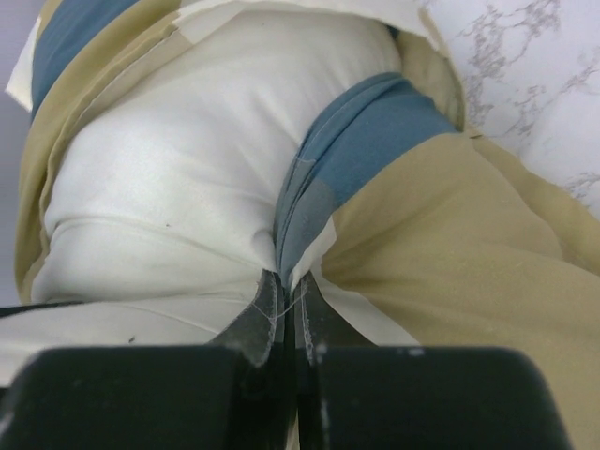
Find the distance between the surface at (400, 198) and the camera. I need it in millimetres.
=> Its depth is about 167 millimetres.
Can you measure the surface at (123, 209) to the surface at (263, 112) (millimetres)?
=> Somewhere around 73 millimetres.
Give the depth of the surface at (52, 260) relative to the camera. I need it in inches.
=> Its depth is about 6.2 inches.
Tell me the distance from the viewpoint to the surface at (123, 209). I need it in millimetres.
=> The surface at (123, 209) sits about 148 millimetres away.
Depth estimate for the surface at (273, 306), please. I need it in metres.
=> Roughly 0.102 metres.
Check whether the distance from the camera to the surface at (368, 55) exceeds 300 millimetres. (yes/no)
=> No
